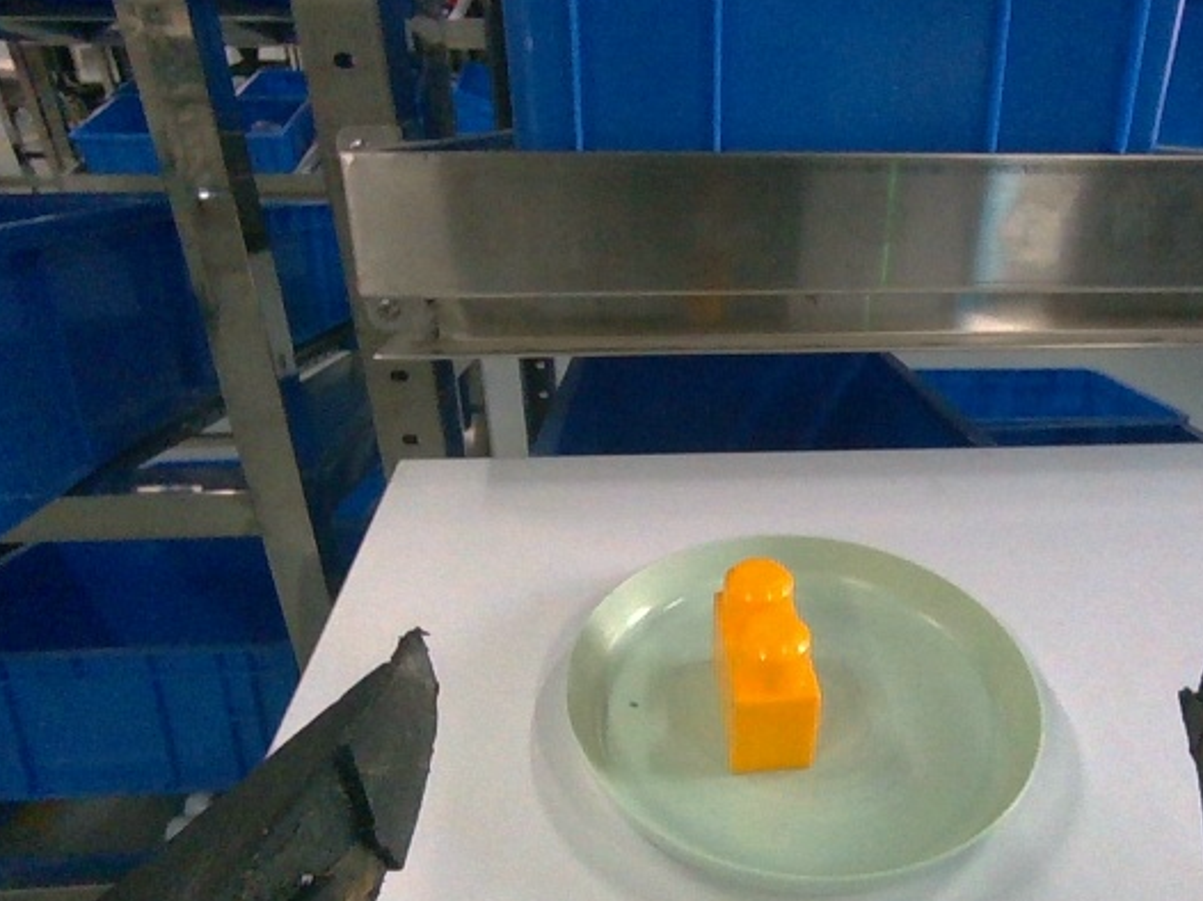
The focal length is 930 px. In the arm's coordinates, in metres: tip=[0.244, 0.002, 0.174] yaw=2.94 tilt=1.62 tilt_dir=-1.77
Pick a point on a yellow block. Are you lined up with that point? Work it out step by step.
Yellow block: pixel (765, 668)
Where the gripper would land, going straight down: below the image
Offset right in the image ≈ 0.005 m
Offset up in the image ≈ 0.174 m
Image right, in the arm's axes = (cos(yaw), sin(yaw)) = (cos(2.94), sin(2.94)) = (-0.980, 0.200)
Image up, in the arm's axes = (-sin(yaw), cos(yaw)) = (-0.200, -0.980)
Move = offset right * image right + offset up * image up = 0.005 * (-0.980, 0.200) + 0.174 * (-0.200, -0.980) = (-0.040, -0.170) m
New position = tip + move = (0.244, 0.002) + (-0.040, -0.170) = (0.204, -0.168) m
Length of the move = sqrt((-0.040)^2 + (-0.170)^2) = 0.175 m
Lined up (within 0.02 m)? 0.175 >= 0.02, so no
